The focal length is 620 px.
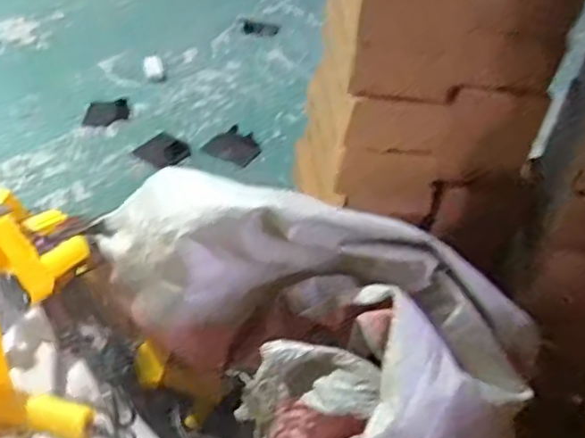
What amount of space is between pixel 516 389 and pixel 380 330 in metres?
0.182

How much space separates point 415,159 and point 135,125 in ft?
3.375

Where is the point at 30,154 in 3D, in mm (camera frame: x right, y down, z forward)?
(-670, -165, 1501)

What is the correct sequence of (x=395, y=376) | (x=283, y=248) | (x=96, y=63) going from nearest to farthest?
1. (x=395, y=376)
2. (x=283, y=248)
3. (x=96, y=63)

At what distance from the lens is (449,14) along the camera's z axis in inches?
30.71

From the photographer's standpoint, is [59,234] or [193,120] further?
[193,120]

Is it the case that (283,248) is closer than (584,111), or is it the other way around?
(283,248)

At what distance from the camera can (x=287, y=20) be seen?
217.0cm

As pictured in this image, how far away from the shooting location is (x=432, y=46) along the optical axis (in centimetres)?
80.3

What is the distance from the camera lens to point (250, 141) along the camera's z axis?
159.6 centimetres

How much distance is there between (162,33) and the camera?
6.845ft

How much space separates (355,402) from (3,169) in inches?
43.29

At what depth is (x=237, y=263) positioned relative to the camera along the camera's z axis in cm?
80.6

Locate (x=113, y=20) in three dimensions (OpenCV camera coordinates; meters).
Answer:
(-0.637, -0.711, 2.117)

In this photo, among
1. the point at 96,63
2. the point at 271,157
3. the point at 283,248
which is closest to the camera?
the point at 283,248

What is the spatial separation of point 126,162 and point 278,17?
928mm

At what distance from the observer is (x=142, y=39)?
2033 mm

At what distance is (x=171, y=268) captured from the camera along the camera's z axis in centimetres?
79.7

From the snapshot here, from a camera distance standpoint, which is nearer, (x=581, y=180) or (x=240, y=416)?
(x=240, y=416)

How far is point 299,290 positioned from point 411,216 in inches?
7.57

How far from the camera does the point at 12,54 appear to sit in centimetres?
190.1

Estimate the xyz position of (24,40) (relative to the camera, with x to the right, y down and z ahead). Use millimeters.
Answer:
(-894, -598, 1944)

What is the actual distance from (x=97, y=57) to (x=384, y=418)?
1.647m
